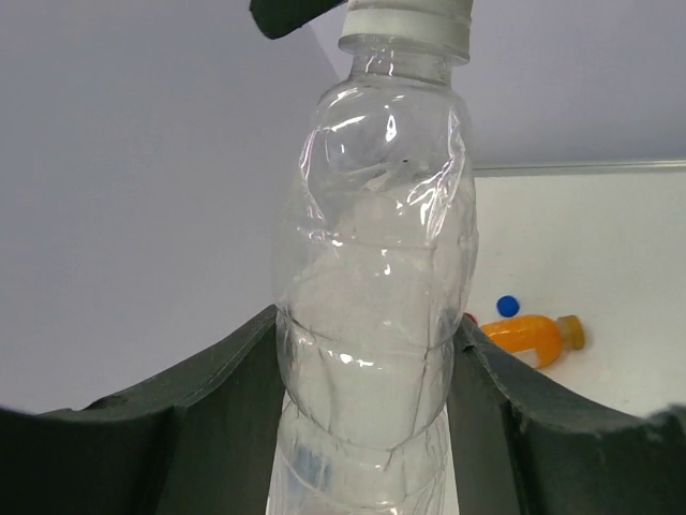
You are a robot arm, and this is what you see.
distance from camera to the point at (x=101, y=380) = 683 millimetres
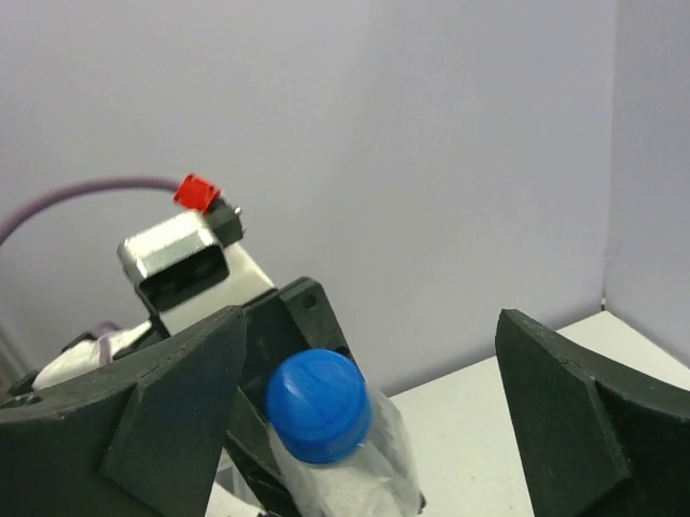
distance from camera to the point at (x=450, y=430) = 816 millimetres
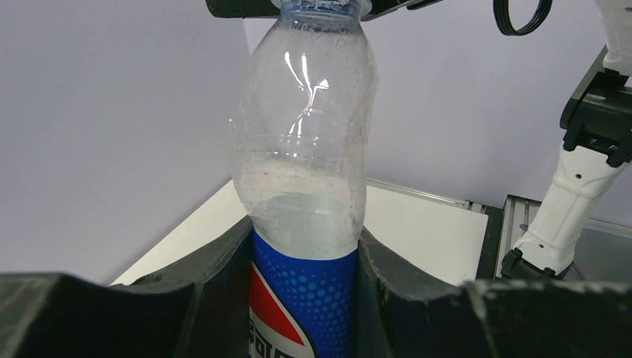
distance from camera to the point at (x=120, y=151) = 668 millimetres
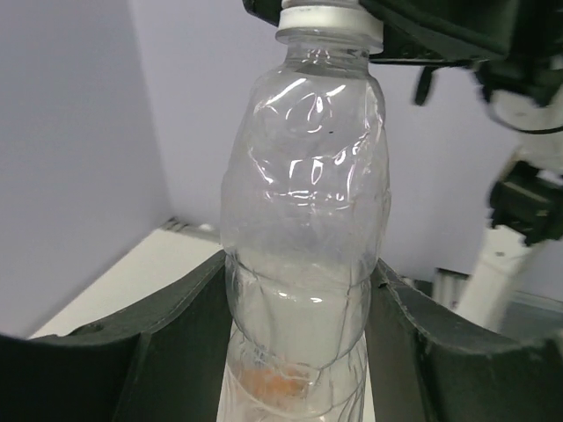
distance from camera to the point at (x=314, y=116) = 99 millimetres
